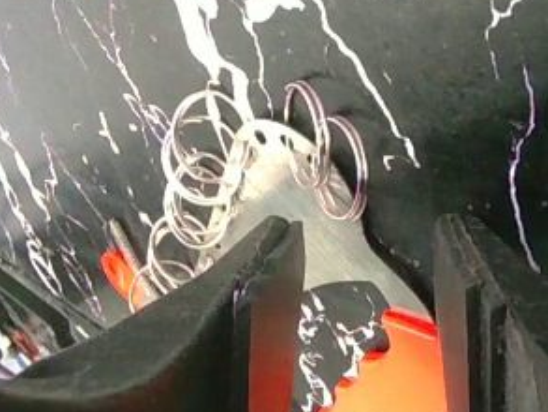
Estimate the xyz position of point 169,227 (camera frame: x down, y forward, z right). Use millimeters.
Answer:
(7, 252, -34)

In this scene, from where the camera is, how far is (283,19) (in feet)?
0.507

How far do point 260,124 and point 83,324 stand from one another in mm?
260

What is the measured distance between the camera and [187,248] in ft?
0.830

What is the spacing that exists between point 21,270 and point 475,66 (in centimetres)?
36.3

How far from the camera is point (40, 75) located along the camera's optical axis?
268 mm

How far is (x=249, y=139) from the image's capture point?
18.9cm

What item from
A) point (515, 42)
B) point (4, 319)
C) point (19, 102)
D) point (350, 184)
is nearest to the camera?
point (515, 42)

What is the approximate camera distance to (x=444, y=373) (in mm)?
159

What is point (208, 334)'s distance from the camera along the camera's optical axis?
8.8 centimetres

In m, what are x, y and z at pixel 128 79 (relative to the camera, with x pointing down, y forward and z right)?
(-0.037, 0.221, -0.042)

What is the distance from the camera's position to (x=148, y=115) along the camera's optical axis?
22.4 cm

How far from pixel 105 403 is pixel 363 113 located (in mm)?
110

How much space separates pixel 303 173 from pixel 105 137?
10.0 cm

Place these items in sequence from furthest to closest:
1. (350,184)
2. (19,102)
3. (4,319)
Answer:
(4,319) > (19,102) > (350,184)

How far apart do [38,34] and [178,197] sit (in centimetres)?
7.3

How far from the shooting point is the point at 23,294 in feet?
1.515

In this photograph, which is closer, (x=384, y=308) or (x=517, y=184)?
(x=517, y=184)

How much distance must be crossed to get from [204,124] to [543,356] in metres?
0.142

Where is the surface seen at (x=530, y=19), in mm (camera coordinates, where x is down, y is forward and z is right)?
(-29, 110, 40)

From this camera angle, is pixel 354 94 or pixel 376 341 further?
pixel 376 341

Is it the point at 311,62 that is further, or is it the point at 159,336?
the point at 311,62

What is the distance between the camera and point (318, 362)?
229 millimetres
